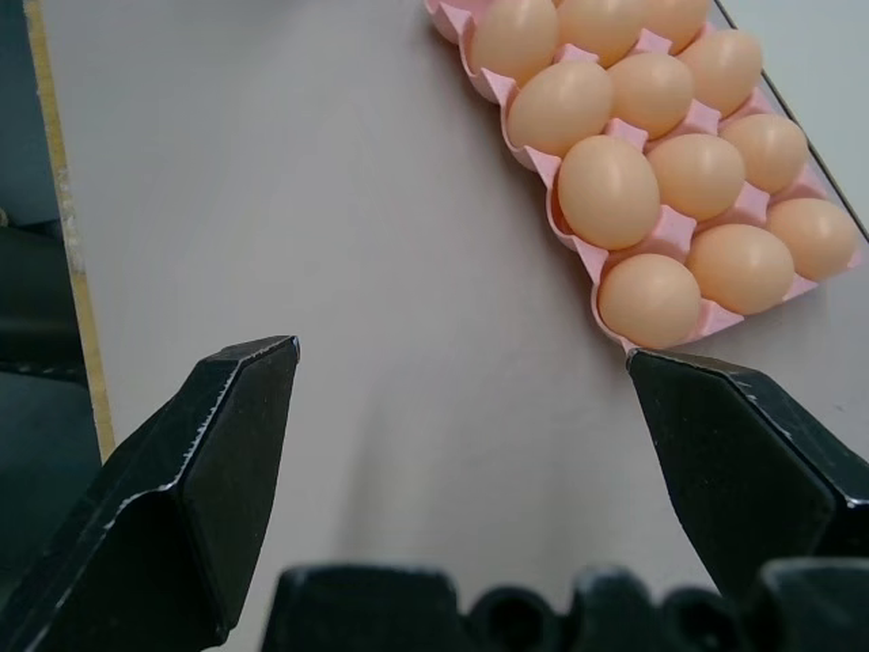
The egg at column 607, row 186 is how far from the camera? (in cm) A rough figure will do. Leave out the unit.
21

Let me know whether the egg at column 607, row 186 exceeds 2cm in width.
Yes.

